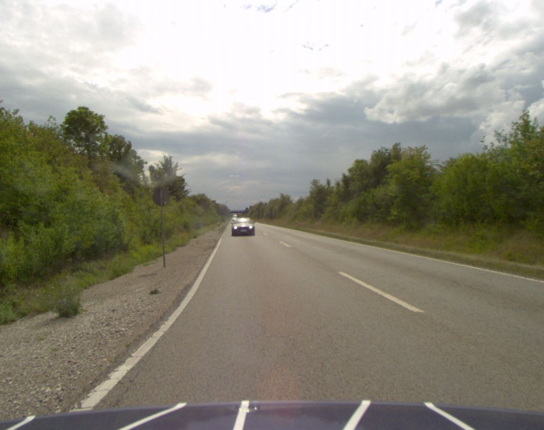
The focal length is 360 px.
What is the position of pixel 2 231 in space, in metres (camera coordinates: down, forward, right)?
(0.49, 10.00, -8.04)

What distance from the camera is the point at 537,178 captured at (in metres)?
15.3

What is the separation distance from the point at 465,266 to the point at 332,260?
391cm

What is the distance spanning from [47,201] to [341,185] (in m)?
37.1

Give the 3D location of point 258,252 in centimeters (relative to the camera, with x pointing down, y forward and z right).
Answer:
(164, 1549, -67)

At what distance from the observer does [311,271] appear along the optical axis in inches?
405

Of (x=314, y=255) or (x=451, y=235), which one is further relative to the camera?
(x=451, y=235)

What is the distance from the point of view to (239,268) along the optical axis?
11.3 metres

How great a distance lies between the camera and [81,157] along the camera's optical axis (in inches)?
762

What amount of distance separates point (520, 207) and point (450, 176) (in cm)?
478

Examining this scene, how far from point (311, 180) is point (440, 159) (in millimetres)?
37450

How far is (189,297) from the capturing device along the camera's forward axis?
23.9ft

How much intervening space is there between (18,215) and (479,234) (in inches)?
717

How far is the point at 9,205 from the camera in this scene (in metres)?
10.9

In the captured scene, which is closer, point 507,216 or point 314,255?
point 314,255

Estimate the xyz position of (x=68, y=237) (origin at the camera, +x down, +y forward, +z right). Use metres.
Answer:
(0.70, 10.70, -6.40)

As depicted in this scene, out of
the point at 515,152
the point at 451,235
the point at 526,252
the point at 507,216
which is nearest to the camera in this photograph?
the point at 526,252

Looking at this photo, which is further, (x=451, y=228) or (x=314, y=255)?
(x=451, y=228)

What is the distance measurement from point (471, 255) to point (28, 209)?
16279 mm

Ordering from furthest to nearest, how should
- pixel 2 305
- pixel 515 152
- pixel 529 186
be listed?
pixel 515 152 → pixel 529 186 → pixel 2 305

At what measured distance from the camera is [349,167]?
136ft

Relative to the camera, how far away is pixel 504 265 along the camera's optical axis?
10.8m

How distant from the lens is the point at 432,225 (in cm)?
2058
